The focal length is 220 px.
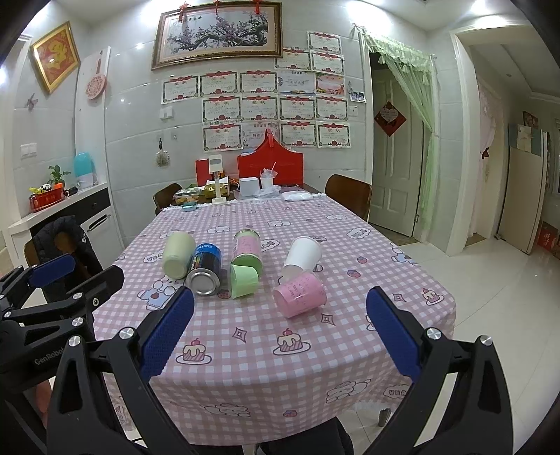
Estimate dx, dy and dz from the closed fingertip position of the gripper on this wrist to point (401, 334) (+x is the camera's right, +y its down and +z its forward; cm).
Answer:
(5.0, 0.8, -5.8)

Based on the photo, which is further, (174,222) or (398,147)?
(398,147)

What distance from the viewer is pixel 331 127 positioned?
1.476m

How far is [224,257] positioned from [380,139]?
95.51 inches

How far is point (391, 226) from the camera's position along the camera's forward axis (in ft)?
7.895

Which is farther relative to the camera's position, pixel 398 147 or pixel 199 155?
pixel 398 147

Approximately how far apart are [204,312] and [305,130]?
1438mm

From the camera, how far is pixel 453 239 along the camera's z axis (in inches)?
66.92

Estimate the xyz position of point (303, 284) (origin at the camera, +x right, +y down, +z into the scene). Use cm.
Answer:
(3.9, 8.9, 33.0)

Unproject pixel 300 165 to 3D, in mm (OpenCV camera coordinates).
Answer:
(133, -401, 1342)

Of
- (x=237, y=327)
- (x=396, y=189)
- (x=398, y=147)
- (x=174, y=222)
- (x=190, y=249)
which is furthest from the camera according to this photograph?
(x=396, y=189)

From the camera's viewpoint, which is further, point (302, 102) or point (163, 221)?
point (302, 102)

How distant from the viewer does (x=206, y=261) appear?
39.5 cm

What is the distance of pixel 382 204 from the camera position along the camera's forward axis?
245.1 cm

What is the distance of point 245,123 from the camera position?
136.3cm

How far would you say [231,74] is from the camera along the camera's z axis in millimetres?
1209

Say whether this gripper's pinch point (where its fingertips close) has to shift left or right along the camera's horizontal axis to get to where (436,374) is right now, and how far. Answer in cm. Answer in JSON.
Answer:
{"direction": "right", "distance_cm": 5.0}

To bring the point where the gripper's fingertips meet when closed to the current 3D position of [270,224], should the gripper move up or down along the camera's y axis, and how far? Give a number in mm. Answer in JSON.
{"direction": "up", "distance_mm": 50}

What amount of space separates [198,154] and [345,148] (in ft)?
3.608

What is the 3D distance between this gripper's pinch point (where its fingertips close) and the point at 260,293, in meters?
0.288

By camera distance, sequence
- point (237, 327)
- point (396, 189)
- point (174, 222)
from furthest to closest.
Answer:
point (396, 189), point (174, 222), point (237, 327)

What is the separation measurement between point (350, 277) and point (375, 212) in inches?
94.46

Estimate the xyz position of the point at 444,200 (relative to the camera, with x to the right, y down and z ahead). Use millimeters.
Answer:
(1734, -295, 1774)

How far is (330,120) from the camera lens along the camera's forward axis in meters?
1.457

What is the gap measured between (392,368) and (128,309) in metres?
0.502

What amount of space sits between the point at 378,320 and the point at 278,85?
160.6 centimetres

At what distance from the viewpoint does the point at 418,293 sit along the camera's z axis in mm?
358
